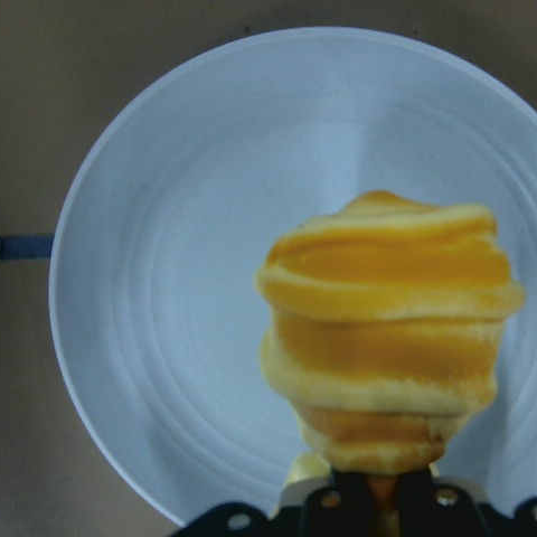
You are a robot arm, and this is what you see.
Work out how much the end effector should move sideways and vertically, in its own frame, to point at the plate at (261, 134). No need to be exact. left 38 millimetres, up 102 millimetres
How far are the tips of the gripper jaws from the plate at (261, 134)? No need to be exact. 115 millimetres
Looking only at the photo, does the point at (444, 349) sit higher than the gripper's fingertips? yes
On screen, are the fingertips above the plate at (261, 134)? no
